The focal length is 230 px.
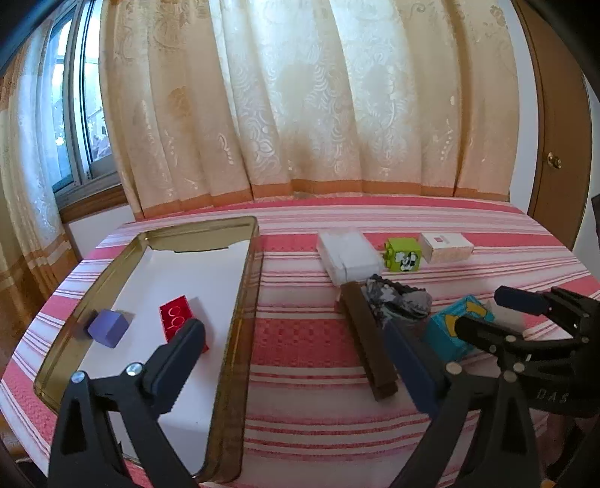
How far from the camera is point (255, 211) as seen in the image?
1.488 feet

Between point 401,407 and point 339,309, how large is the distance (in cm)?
10.9

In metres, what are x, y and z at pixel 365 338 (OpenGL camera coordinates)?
(0.052, -0.060, -0.156)

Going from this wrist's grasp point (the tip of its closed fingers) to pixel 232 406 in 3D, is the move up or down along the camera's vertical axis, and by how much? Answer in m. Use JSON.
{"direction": "down", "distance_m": 0.056}

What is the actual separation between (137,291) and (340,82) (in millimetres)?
483

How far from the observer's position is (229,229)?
0.305 m

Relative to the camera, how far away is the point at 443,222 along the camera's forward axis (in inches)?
14.38

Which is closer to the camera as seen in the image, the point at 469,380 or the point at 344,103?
the point at 469,380

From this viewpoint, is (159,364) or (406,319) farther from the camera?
(406,319)

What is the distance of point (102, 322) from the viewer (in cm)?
17.8

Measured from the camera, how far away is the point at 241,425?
12.4 centimetres

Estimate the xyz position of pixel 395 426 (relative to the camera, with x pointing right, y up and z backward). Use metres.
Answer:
(0.071, -0.118, -0.116)

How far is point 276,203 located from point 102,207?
1.889ft

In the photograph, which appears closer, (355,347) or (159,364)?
(159,364)

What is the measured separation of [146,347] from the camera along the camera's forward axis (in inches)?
7.09

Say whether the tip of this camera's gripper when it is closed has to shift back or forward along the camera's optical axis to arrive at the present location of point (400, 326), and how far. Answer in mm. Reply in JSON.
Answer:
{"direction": "back", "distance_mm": 36}

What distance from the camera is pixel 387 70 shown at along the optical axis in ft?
1.041

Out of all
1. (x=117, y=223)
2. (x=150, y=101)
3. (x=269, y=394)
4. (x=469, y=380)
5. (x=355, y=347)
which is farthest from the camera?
(x=117, y=223)

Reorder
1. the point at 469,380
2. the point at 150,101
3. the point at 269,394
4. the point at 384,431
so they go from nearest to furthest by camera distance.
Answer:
1. the point at 469,380
2. the point at 384,431
3. the point at 269,394
4. the point at 150,101

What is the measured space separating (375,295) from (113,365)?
0.846ft

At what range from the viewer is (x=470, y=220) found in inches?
14.56

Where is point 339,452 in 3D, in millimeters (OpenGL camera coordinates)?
(30, -128, -108)

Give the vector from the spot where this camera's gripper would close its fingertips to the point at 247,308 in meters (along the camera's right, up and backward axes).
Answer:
(-0.039, -0.009, -0.060)

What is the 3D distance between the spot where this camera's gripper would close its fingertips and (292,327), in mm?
82

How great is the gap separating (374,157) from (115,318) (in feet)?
1.750

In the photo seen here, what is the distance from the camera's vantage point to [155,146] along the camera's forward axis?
398mm

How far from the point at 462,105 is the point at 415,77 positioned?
5.73 inches
